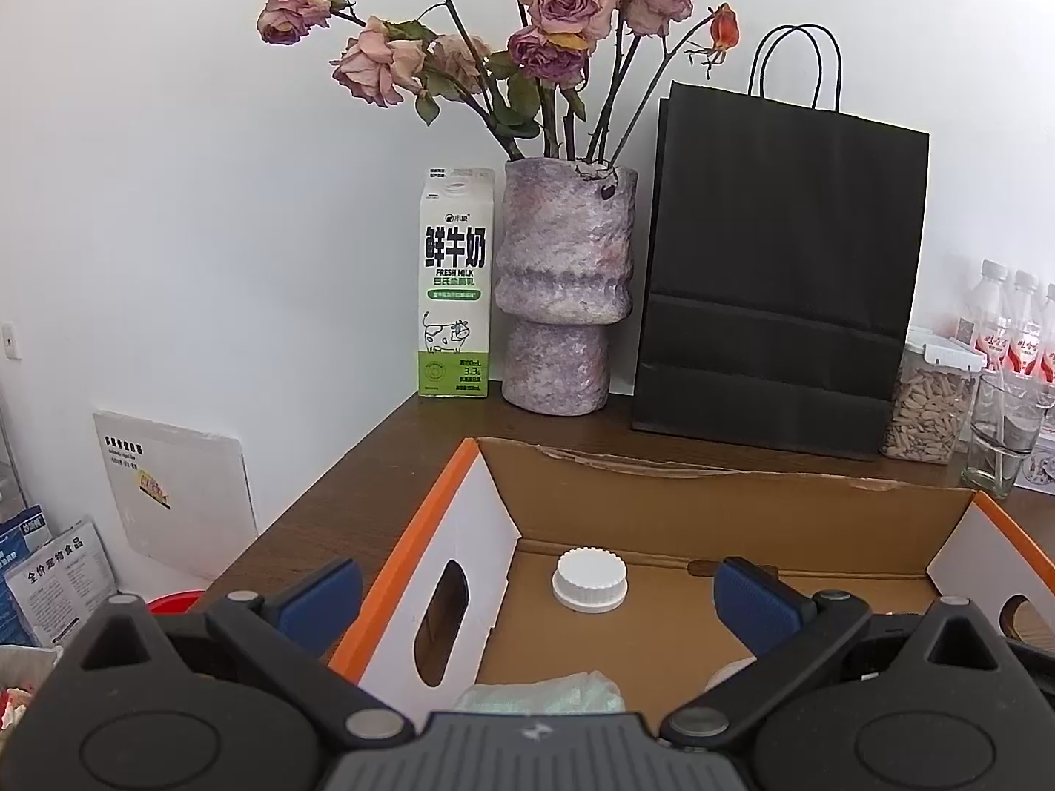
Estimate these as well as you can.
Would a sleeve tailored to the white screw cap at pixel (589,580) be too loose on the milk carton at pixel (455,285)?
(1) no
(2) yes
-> (1) no
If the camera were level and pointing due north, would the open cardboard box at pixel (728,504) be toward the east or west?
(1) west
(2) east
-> (2) east
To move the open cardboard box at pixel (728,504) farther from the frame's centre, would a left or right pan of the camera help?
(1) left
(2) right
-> (1) left
